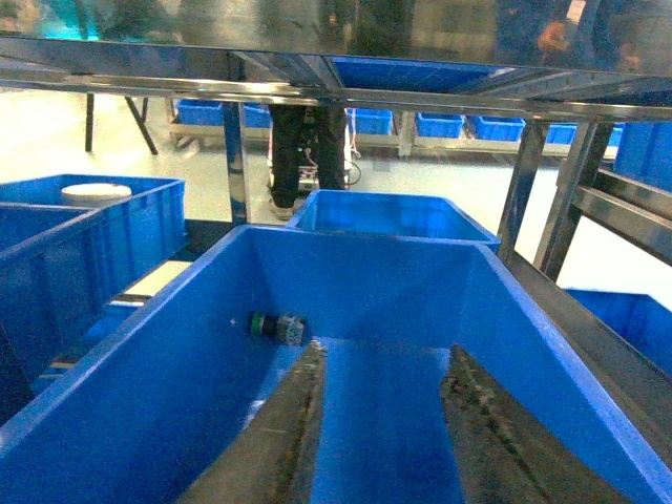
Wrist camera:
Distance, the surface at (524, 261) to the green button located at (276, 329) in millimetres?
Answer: 603 millimeters
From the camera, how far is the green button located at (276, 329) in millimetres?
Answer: 625 millimeters
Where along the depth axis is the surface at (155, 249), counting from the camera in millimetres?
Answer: 913 millimeters
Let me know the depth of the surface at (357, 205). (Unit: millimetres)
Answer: 1028 millimeters
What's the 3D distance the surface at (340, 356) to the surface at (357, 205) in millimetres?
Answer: 504 millimeters
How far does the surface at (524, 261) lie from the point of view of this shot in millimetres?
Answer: 939 millimeters
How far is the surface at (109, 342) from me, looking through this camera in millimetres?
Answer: 303 millimeters
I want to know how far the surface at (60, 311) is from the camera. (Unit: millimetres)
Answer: 557 millimeters
